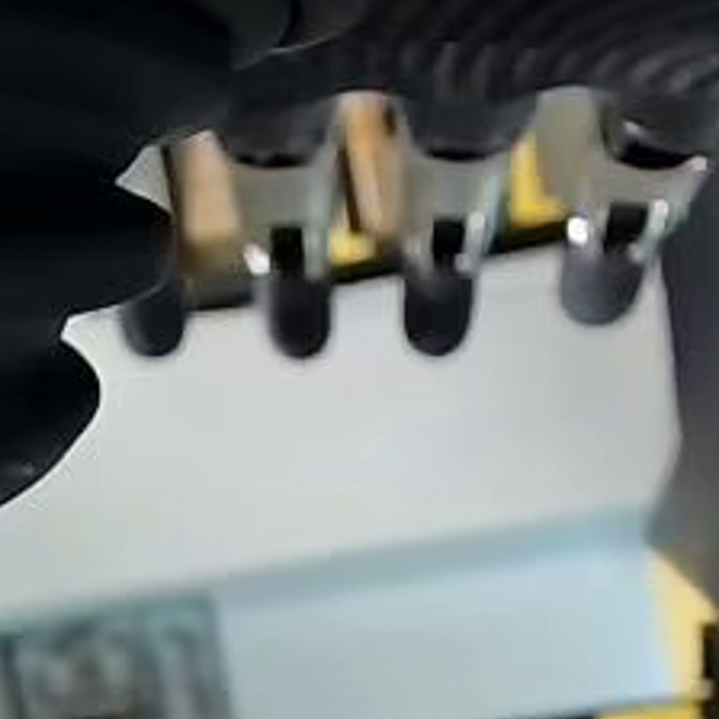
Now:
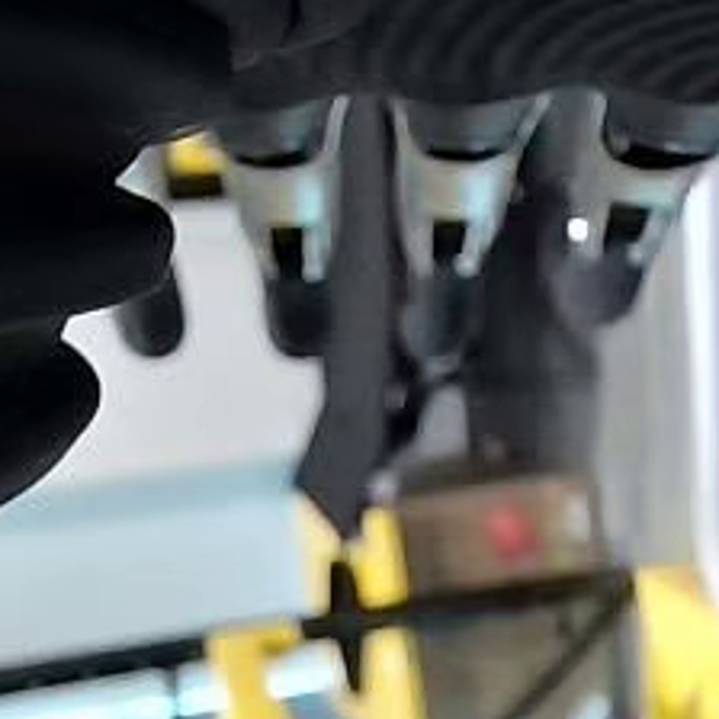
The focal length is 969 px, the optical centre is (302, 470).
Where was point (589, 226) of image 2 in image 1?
on the gripper
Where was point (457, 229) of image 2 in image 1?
on the gripper
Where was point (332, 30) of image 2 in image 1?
on the gripper
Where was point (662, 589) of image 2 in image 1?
out of view
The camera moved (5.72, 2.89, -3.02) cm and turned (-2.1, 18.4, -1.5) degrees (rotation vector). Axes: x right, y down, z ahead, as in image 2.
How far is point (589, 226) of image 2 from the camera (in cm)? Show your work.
Match in image 1: it moves with the camera, so can't triangulate
Depth by eye ≈ 15.0 cm
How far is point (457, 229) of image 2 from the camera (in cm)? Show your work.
Match in image 1: it moves with the camera, so can't triangulate
Depth by eye ≈ 15.8 cm
